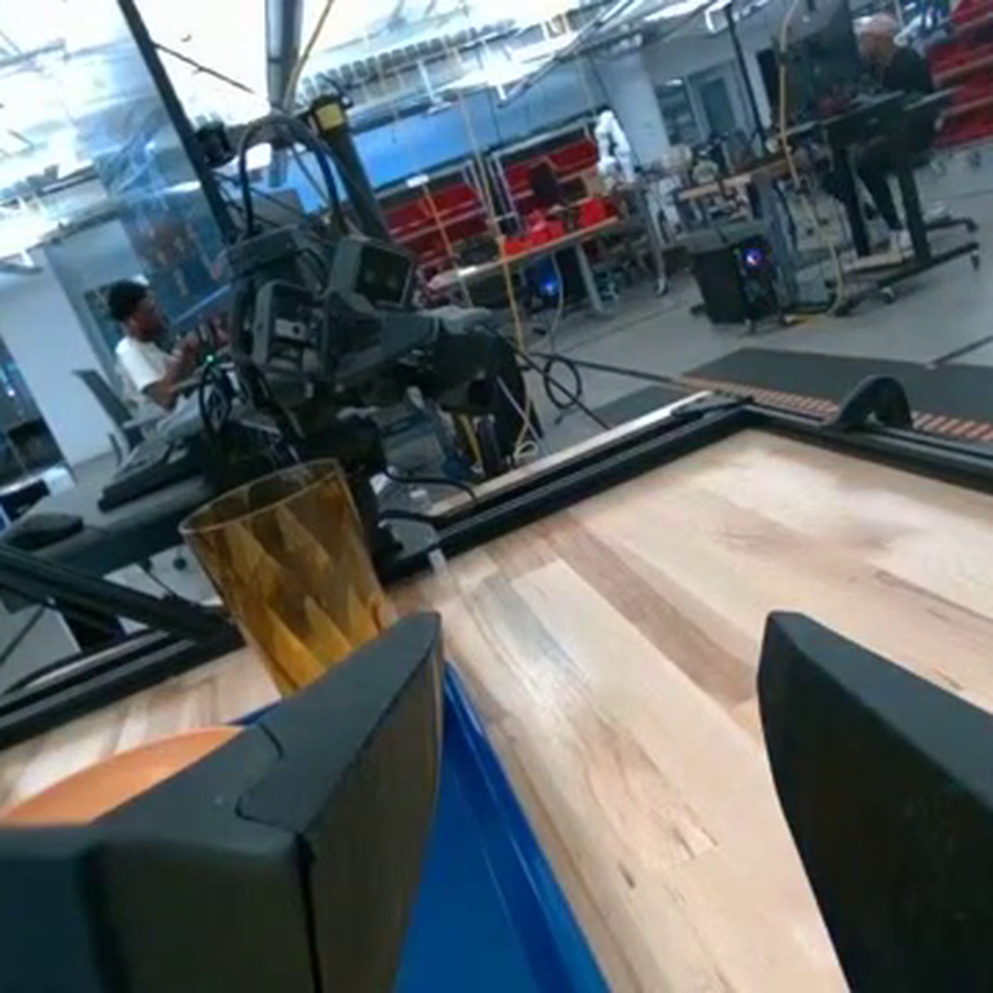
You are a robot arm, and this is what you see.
**Please estimate how far the cup at [288, 575] lies ahead of the gripper tips along its pointing axis. I need it in cm. Just the number.**
31.0

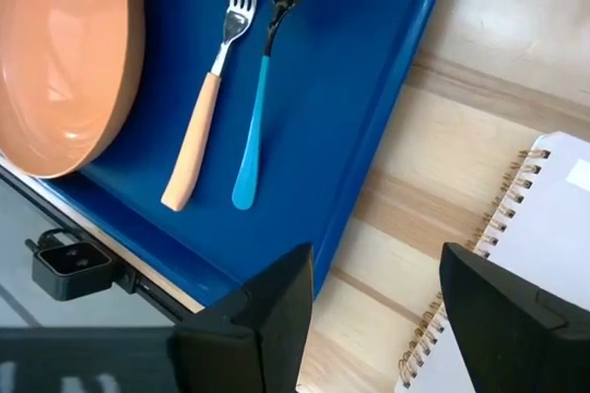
**Please estimate how far the spiral notepad at [581, 272] lies ahead of the gripper tips along its pointing axis. I need it in cm. Just the number.**
6.7

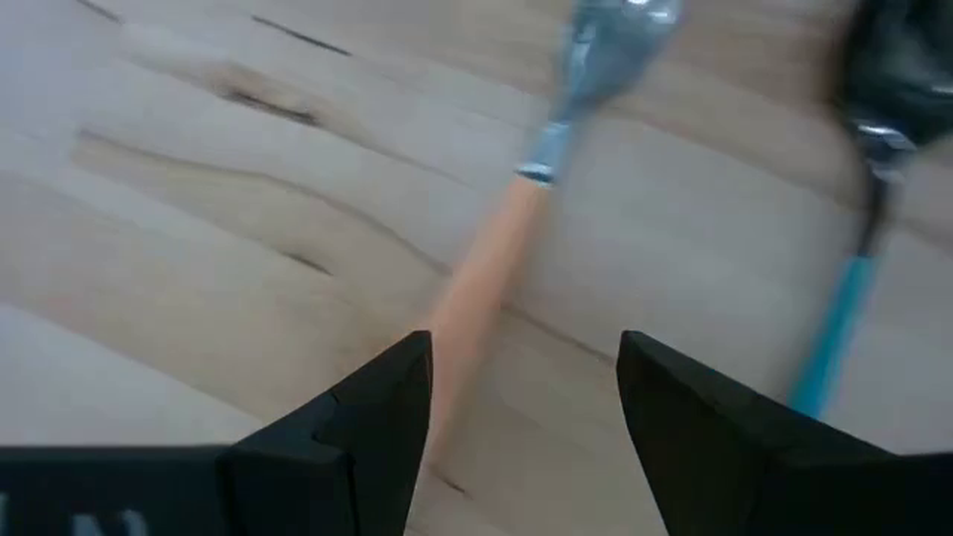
**Please estimate how far the light orange handle at [492, 253] lies ahead of the gripper tips along its pointing axis. I need it in cm. Just the number.**
2.9

